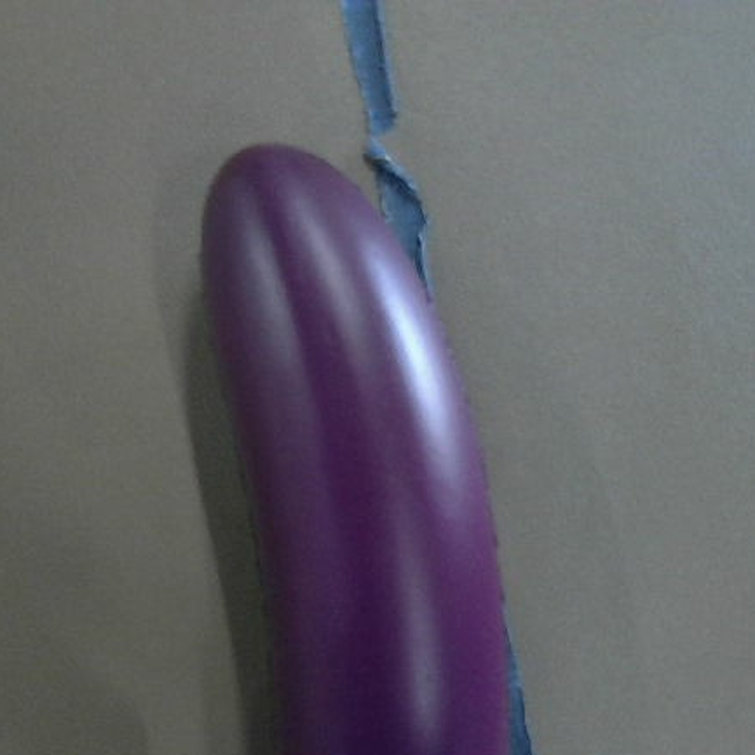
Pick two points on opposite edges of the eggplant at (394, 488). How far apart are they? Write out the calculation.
Real size ~ 4.1 cm
Opposite edges: (254, 509), (483, 475)
Apparent size = sqrt((483 - 254)**2 + (509 - 475)**2) = 232 px
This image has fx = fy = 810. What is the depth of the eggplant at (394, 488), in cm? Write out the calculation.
Depth = focal length * real size / apparent size = 810 * 4.1 / 232 = 14.3 cm
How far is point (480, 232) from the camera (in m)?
0.176
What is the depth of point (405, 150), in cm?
17.5
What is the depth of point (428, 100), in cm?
17.6
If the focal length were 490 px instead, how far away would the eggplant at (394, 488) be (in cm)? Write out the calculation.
Depth = focal length * real size / apparent size = 490 * 4.1 / 232 = 8.7 cm
